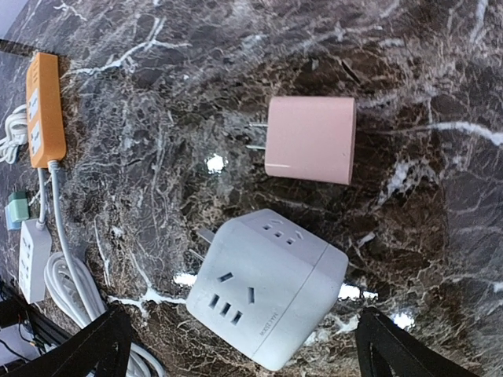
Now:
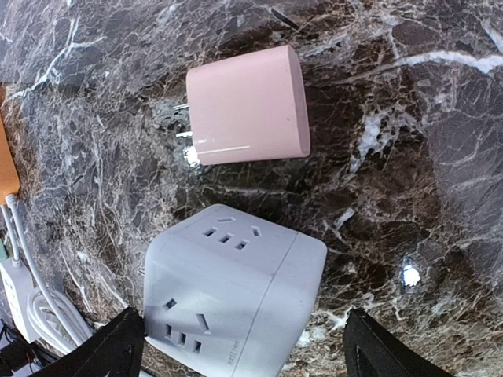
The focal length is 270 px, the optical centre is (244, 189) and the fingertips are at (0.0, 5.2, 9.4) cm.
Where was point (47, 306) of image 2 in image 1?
[66, 271]
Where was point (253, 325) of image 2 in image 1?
[293, 301]
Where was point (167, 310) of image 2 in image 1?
[220, 282]
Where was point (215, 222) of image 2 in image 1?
[269, 221]
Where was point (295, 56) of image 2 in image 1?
[355, 105]
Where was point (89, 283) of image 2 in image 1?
[117, 257]
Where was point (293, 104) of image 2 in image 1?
[350, 144]
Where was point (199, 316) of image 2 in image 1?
[249, 289]
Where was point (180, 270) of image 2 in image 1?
[244, 251]
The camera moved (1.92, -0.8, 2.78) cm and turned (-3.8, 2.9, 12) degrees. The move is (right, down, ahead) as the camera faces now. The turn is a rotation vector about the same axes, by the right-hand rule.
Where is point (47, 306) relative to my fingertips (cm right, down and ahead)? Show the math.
In image 1: (66, 271)
Lens distortion: too large to triangulate
Estimated depth ≈ 20.4 cm
Right of the camera ≈ -19.9 cm
Down from the camera ≈ 11.9 cm
Offset = (right, down, depth) - fingertips = (-19.9, 11.9, 20.4) - (0.0, 5.2, 9.4) = (-19.9, 6.7, 11.0) cm
Between the fingers? no
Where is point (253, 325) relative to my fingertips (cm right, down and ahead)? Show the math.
In image 1: (293, 301)
Lens distortion: noticeable, but triangulation still works here
With the camera's turn undone = (293, 301) rotated by (3.8, -2.9, -12) degrees = (298, 269)
Parallax in y = 269 - 325 = -56 px
Pixels from centre = 269 - 189 = 80 px
Depth = (focal length × move down - pixels from centre × move ahead) / parallax = (270 × (-0.8) - 80 × 2.78) / (-56) = (-216 - 222.4) / (-56) = -438.4 / (-56) = 7.8 cm
Right of the camera ≈ 0.3 cm
Down from the camera ≈ 4.3 cm
Offset = (right, down, depth) - fingertips = (0.3, 4.3, 7.8) - (0.0, 5.2, 9.4) = (0.3, -0.9, -1.6) cm
Between the fingers? maybe
